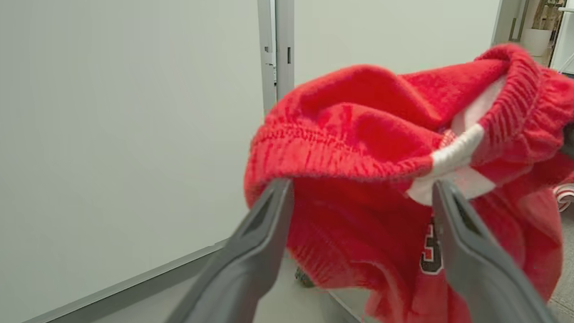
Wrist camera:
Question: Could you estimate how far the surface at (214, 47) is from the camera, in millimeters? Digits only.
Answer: 688

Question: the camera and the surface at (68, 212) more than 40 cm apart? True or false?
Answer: true

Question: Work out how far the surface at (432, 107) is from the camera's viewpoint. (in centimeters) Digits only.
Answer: 14.1

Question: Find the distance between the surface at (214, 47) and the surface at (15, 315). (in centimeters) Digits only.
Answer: 57.3

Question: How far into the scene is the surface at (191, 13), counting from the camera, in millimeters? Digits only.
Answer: 648

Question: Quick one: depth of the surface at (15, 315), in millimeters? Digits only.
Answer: 642

